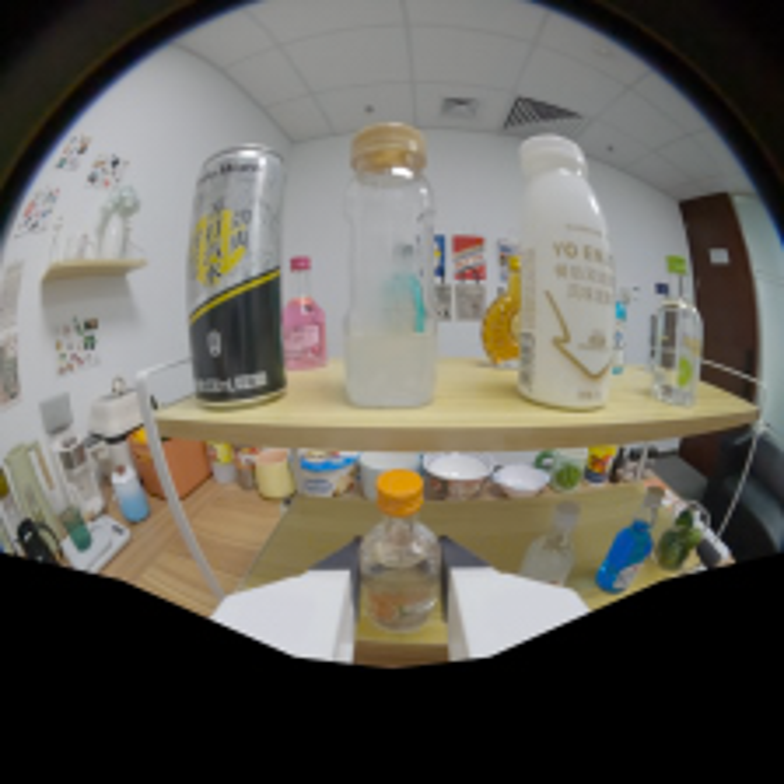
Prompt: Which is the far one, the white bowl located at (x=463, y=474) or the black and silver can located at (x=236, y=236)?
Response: It would be the white bowl.

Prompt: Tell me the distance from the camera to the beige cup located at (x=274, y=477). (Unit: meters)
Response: About 0.581 m.

